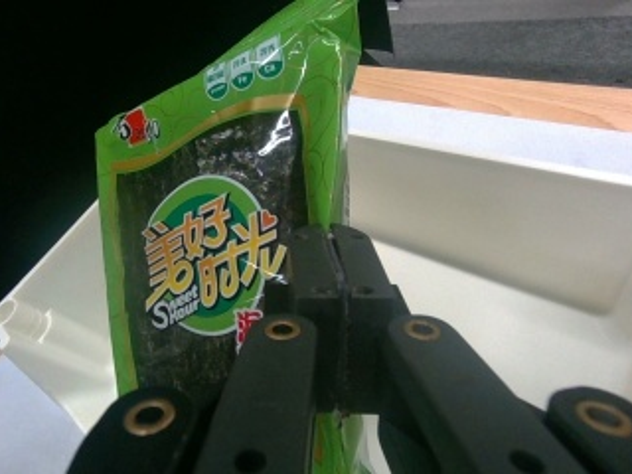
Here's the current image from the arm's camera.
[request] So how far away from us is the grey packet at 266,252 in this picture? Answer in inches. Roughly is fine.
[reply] grey packet not found
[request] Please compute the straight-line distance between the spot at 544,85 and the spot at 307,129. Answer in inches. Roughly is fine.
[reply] ~12 inches
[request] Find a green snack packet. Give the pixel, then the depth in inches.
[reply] 212,245, 5 inches
